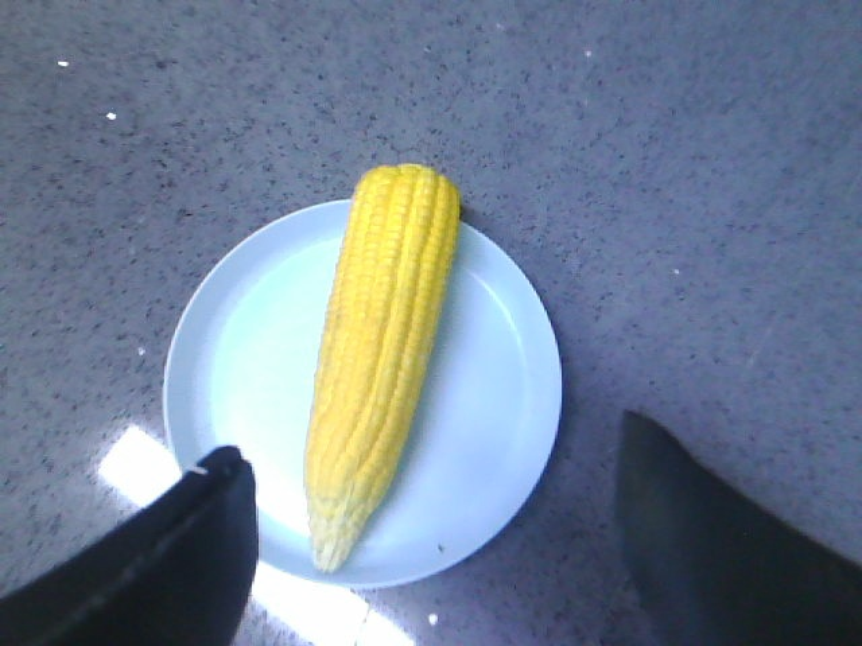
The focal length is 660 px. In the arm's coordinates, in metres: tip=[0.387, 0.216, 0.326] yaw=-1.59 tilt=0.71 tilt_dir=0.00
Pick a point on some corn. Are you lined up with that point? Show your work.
Corn: pixel (387, 295)
Spot straight below the gripper: (449, 527)
Gap right in the picture ≈ -0.024 m
Gap up in the picture ≈ 0.091 m
Picture right, in the arm's axes = (cos(yaw), sin(yaw)) = (cos(-1.59), sin(-1.59)) = (-0.019, -1.000)
Picture up, in the arm's axes = (-sin(yaw), cos(yaw)) = (1.000, -0.019)
Move = gap right · picture right + gap up · picture up = -0.024 · (-0.019, -1.000) + 0.091 · (1.000, -0.019) = (0.091, 0.022) m
Goal = tip + move = (0.387, 0.216) + (0.091, 0.022) = (0.478, 0.238) m
Distance to move = √(0.091² + 0.022²) = 0.094 m
Lined up (within 0.02 m)? 0.094 ≥ 0.02, so no
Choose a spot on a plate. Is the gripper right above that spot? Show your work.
Plate: pixel (247, 337)
Spot straight below the gripper: (449, 527)
Gap right in the picture ≈ -0.097 m
Gap up in the picture ≈ 0.090 m
Picture right, in the arm's axes = (cos(yaw), sin(yaw)) = (cos(-1.59), sin(-1.59)) = (-0.019, -1.000)
Picture up, in the arm's axes = (-sin(yaw), cos(yaw)) = (1.000, -0.019)
Move = gap right · picture right + gap up · picture up = -0.097 · (-0.019, -1.000) + 0.090 · (1.000, -0.019) = (0.092, 0.095) m
Goal = tip + move = (0.387, 0.216) + (0.092, 0.095) = (0.479, 0.311) m
Distance to move = √(0.092² + 0.095²) = 0.132 m
Lined up (within 0.02 m)? 0.132 ≥ 0.02, so no
